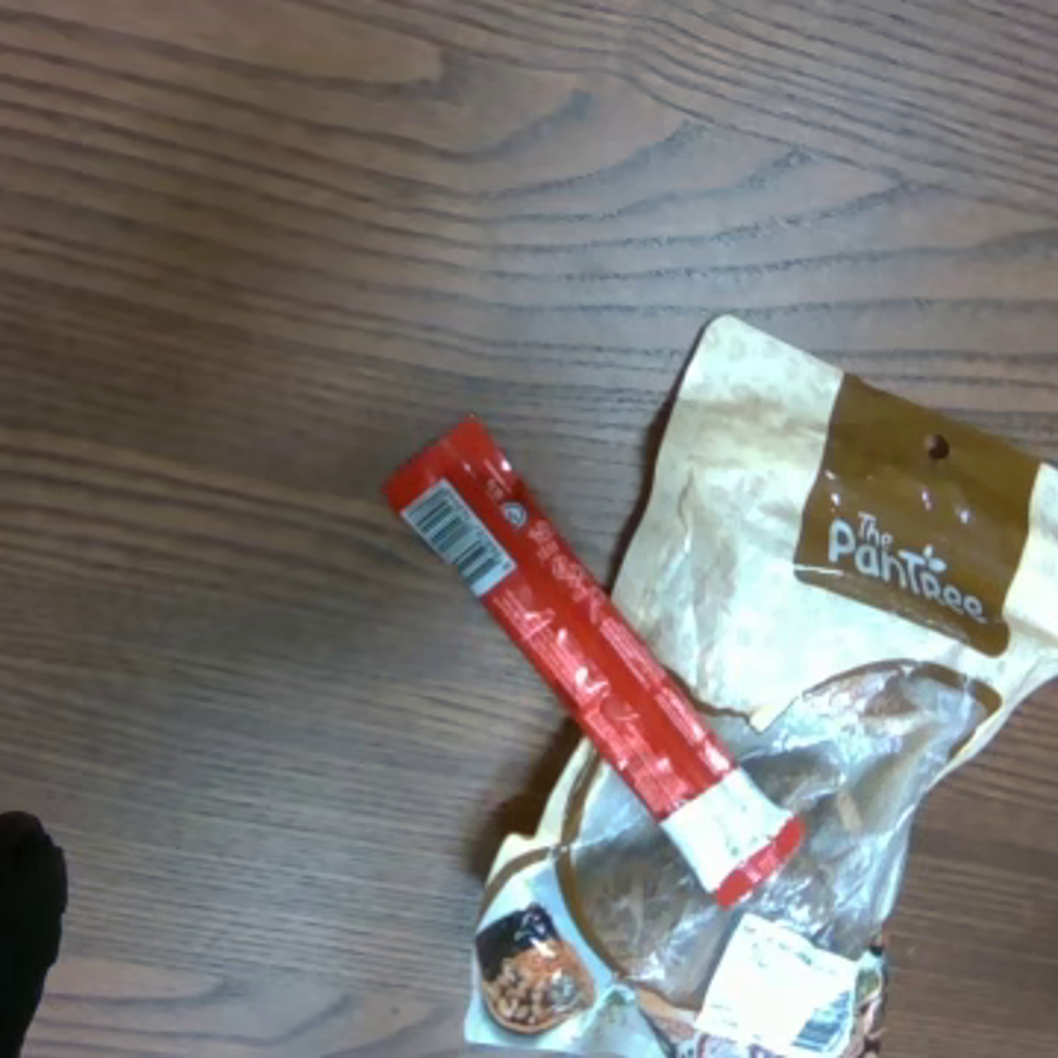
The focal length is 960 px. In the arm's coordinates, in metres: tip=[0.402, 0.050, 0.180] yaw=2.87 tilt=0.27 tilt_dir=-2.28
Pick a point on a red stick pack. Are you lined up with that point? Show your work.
Red stick pack: pixel (456, 489)
Going straight down, the gripper lands at: (481, 521)
Error right in the image ≈ -0.007 m
Error up in the image ≈ 0.008 m
Image right, in the arm's axes = (cos(yaw), sin(yaw)) = (cos(2.87), sin(2.87)) = (-0.963, 0.268)
Image up, in the arm's axes = (-sin(yaw), cos(yaw)) = (-0.268, -0.963)
Move = error right × image right + error up × image up = -0.007 × (-0.963, 0.268) + 0.008 × (-0.268, -0.963) = (0.005, -0.010) m
New position = tip + move = (0.402, 0.050) + (0.005, -0.010) = (0.407, 0.040) m
Length of the move = √(0.005² + (-0.010)²) = 0.011 m
Lined up (within 0.02 m)? 0.011 < 0.02, so yes
